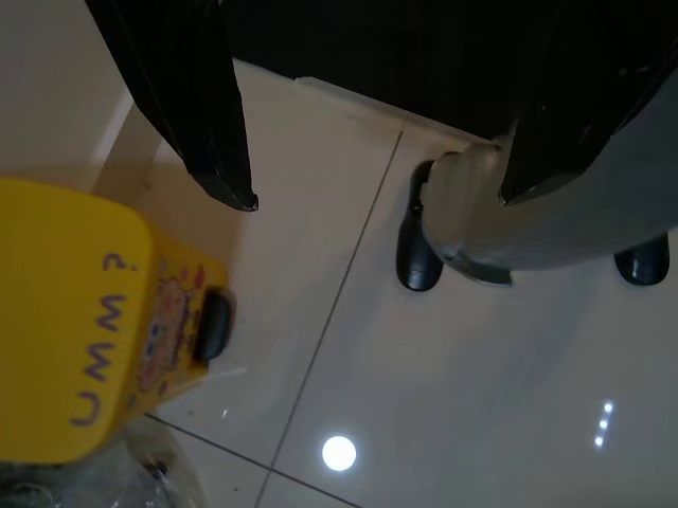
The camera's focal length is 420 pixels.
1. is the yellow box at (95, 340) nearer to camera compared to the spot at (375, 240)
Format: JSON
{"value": true}
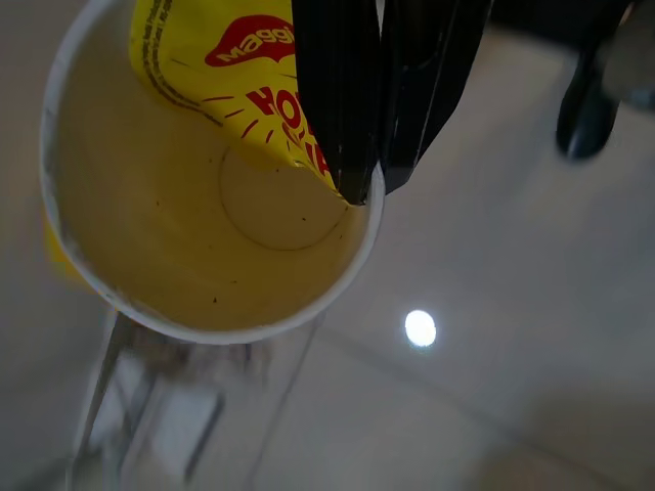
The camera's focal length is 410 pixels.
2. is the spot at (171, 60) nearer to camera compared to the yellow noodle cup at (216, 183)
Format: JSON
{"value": true}
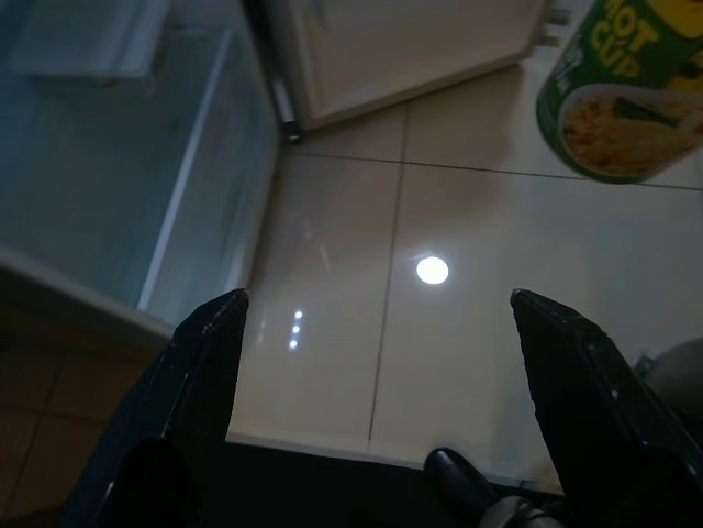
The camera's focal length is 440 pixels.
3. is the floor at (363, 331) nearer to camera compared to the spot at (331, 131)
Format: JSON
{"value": true}
